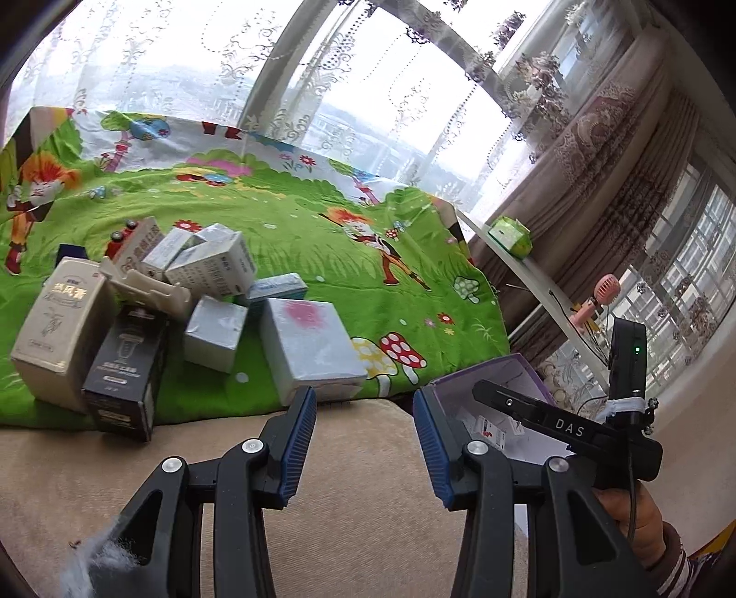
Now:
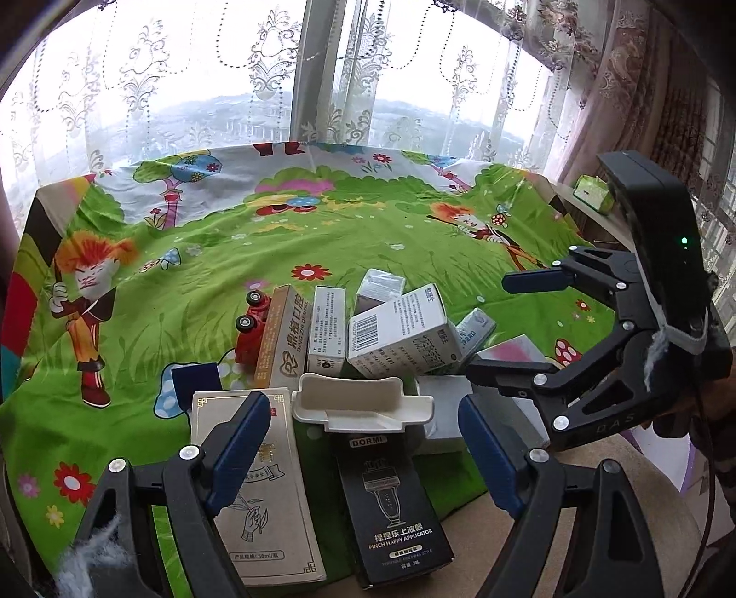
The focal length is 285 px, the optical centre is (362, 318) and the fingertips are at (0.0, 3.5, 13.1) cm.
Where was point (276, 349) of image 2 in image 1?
[123, 253]
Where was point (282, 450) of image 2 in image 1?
[88, 294]
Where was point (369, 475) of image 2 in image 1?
[126, 331]
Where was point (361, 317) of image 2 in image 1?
[189, 249]
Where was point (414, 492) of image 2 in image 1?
[146, 352]
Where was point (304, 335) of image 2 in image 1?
[147, 252]
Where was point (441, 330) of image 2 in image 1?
[223, 257]
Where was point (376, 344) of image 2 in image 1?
[183, 263]
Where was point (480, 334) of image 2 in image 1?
[282, 288]
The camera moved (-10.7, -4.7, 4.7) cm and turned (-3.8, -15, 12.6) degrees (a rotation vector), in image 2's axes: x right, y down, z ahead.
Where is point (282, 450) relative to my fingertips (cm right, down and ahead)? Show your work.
Same point in image 1: (88, 294)
Lens distortion: large, but it mostly cancels out here
With the camera's turn undone = (88, 294) rotated by (3.8, 15, -12.6) degrees = (204, 323)
Shift in y = 323 - 450 = -127 px
Pixels from centre = 323 - 318 = 5 px
Depth = (focal length * move down - pixels from centre * move ahead) / shift = (285 * (-4.7) - 5 * 4.7) / (-127) = (-1339.5 - 23.5) / (-127) = -1363 / (-127) = 10.7 cm
Right of the camera ≈ -3.4 cm
Down from the camera ≈ 5.6 cm
From the fingertips = (right, down, depth) - fingertips = (-3.4, 5.6, 10.7) - (0.0, 3.5, 13.1) = (-3.4, 2.1, -2.4) cm
Between the fingers? maybe
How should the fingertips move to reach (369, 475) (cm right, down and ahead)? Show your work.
Same point in image 1: (126, 331)
Lens distortion: too large to triangulate
Depth by eye ≈ 11.9 cm
Right of the camera ≈ 0.3 cm
Down from the camera ≈ 7.4 cm
From the fingertips = (right, down, depth) - fingertips = (0.3, 7.4, 11.9) - (0.0, 3.5, 13.1) = (0.3, 3.9, -1.2) cm
Between the fingers? no
